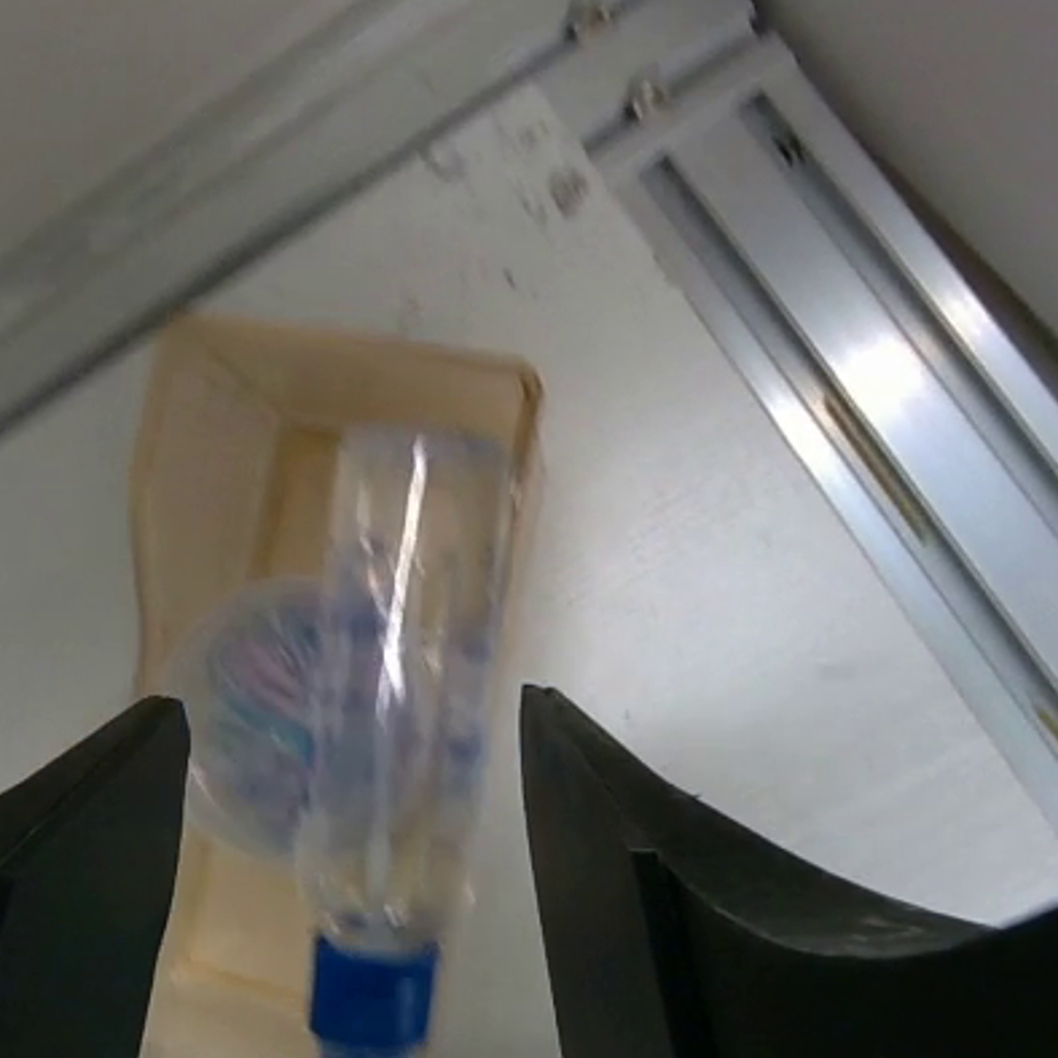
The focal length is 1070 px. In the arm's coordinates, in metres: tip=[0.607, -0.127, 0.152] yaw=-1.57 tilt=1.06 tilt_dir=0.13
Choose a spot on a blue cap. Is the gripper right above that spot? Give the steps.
Blue cap: at (369, 1019)
Spot straight below the gripper: (431, 726)
Gap right in the image ≈ -0.007 m
Gap up in the image ≈ -0.049 m
Image right, in the arm's axes = (cos(yaw), sin(yaw)) = (cos(-1.57), sin(-1.57)) = (0.001, -1.000)
Image up, in the arm's axes = (-sin(yaw), cos(yaw)) = (1.000, 0.001)
Move = gap right × image right + gap up × image up = -0.007 × (0.001, -1.000) + (-0.049) × (1.000, 0.001) = (-0.049, 0.007) m
New position = tip + move = (0.607, -0.127) + (-0.049, 0.007) = (0.558, -0.120) m
Length of the move = √((-0.049)² + 0.007²) = 0.049 m
Lined up (within 0.02 m)? 0.049 ≥ 0.02, so no
